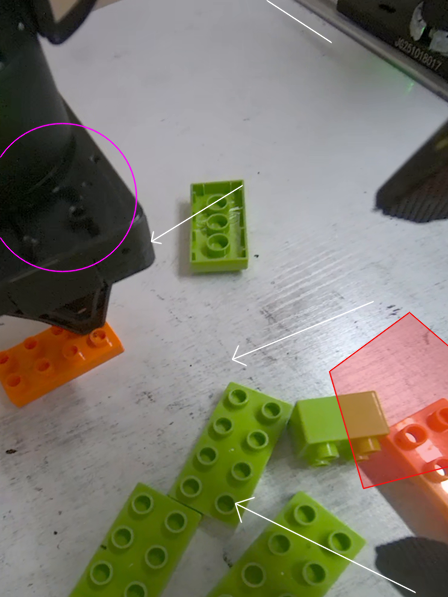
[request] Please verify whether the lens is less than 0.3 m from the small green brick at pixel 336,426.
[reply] Yes
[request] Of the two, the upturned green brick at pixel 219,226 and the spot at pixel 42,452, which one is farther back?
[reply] The farther one is the upturned green brick at pixel 219,226.
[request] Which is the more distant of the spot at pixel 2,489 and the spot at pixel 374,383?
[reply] The spot at pixel 374,383 is deeper.
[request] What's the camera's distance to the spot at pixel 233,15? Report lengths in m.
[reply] It's about 0.414 m away.
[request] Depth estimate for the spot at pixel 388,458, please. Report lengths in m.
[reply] 0.186 m or so.
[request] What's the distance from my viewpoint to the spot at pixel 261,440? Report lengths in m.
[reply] Its depth is about 0.179 m.
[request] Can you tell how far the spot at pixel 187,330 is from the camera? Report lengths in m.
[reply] Looks like 0.227 m.
